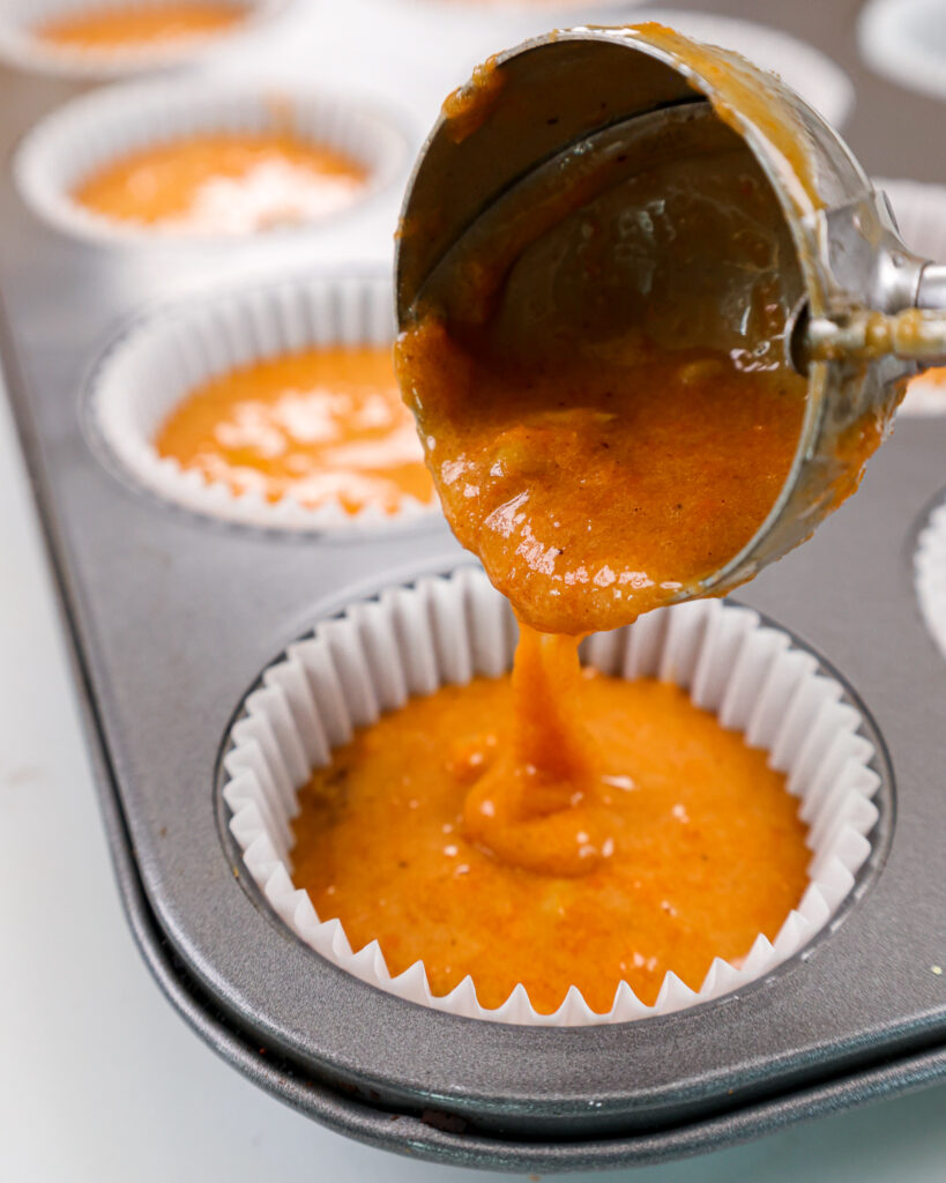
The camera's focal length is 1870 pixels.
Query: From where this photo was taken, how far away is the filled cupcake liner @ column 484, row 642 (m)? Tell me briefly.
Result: Roughly 0.211 meters.
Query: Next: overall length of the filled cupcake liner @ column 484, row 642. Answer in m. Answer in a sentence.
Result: It measures roughly 0.069 meters.
